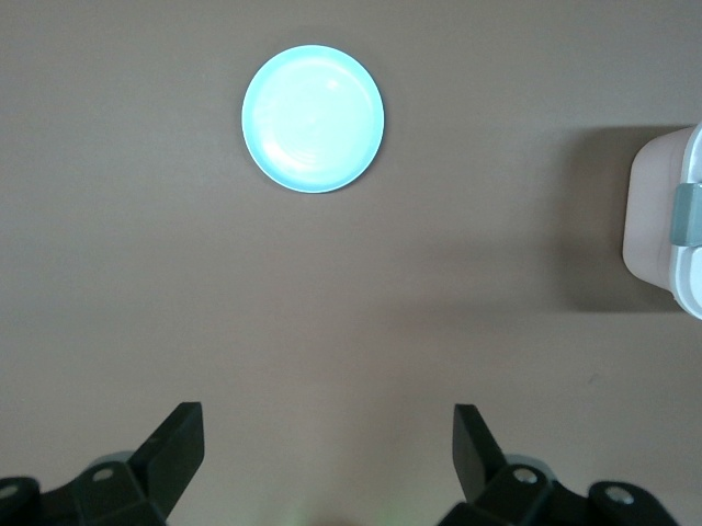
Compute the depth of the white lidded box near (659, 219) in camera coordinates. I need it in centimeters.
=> 49.5 centimeters
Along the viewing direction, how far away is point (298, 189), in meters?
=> 0.570 meters
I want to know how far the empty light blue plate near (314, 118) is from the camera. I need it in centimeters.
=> 56.0 centimeters
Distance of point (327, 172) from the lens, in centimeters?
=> 57.3 centimeters
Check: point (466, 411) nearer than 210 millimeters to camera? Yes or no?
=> Yes
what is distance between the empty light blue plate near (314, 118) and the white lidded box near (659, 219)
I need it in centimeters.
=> 44.0 centimeters
